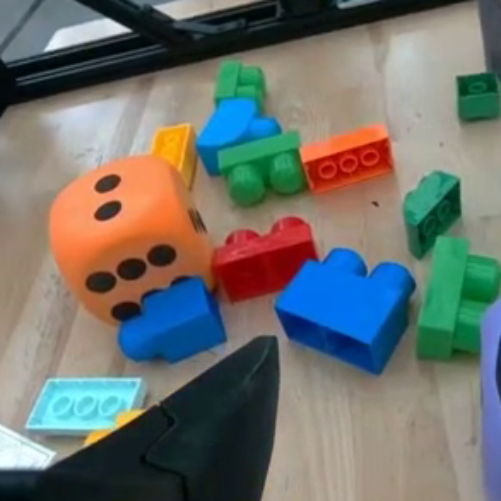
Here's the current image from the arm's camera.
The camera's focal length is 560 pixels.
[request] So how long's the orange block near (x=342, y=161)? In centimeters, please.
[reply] Around 6.3 centimeters
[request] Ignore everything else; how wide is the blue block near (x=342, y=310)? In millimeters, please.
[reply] Around 70 millimeters
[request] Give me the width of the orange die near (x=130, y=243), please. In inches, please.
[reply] Around 3.3 inches
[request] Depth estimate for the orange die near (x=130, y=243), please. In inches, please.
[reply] Around 12.2 inches
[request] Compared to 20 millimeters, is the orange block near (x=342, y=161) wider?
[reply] Yes
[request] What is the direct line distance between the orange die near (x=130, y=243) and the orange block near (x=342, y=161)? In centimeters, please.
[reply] Around 16.5 centimeters
